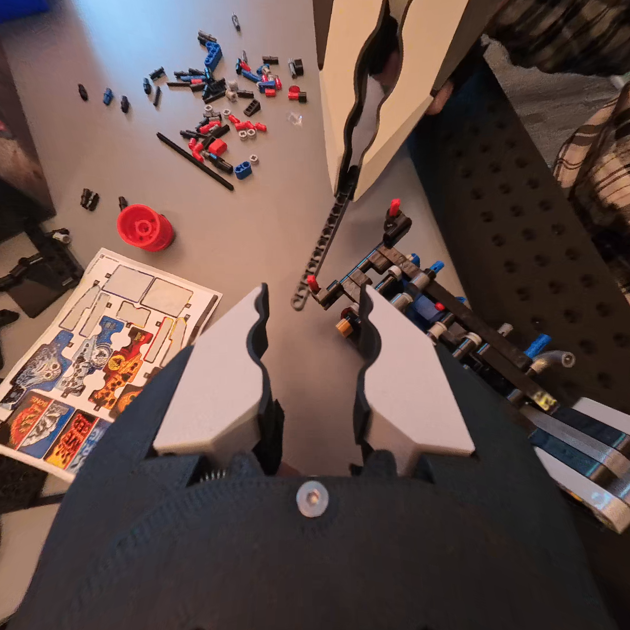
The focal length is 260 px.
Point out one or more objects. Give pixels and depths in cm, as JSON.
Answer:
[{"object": "long black axle", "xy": [194, 161], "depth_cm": 23.3}, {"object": "dark studded baseplate", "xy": [532, 218], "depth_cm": 19.9}, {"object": "sticker sheet", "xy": [102, 344], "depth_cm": 19.0}, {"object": "plaid sleeve", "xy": [593, 163], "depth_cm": 21.3}, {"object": "grey table", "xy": [239, 221], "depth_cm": 22.1}, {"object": "red wheel hub", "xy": [144, 228], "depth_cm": 20.3}]

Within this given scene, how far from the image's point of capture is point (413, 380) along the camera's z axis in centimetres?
7.9

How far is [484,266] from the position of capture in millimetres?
192

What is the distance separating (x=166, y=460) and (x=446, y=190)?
24.6 centimetres

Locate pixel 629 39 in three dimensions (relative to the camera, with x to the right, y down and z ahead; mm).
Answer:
(256, -224, 215)

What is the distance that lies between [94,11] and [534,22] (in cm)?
44.4

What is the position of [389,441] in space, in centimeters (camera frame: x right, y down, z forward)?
(1.9, 3.2, 6.6)

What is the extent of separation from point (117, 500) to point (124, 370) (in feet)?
0.54

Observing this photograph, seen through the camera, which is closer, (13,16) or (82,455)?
(82,455)

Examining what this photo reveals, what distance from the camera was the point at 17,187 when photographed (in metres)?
0.19

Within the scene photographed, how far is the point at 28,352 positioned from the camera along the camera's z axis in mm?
184

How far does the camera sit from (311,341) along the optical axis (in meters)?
0.19

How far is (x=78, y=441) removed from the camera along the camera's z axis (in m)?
0.17

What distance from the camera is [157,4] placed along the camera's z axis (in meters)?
0.30

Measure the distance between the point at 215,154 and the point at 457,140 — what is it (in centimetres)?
20.7

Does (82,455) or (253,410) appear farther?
(82,455)

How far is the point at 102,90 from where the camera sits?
0.26 metres

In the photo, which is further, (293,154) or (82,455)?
(293,154)
